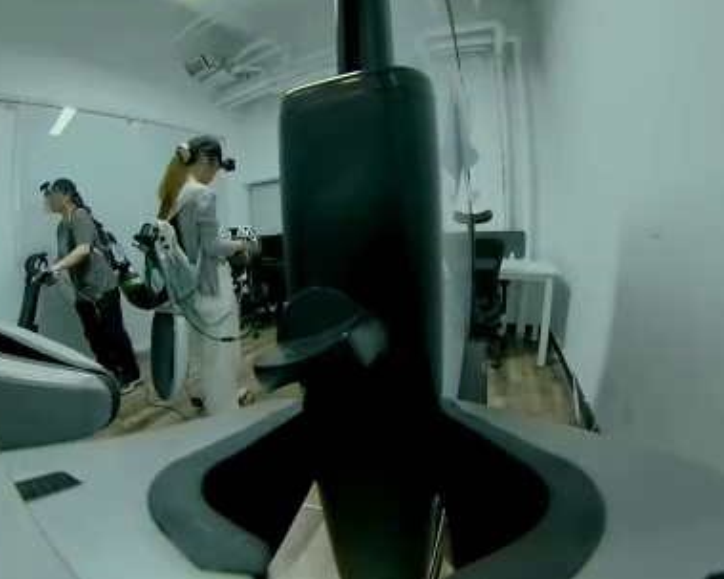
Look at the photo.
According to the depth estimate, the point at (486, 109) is 2.49 m from the camera.
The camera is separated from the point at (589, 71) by 1.12 m.
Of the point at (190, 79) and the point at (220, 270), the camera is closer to the point at (220, 270).
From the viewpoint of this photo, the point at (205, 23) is 2.23 m away.
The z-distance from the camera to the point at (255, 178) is 3.92 m.
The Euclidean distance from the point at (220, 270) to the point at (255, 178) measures 2.97 m.
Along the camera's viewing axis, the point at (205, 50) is 2.98 m out.
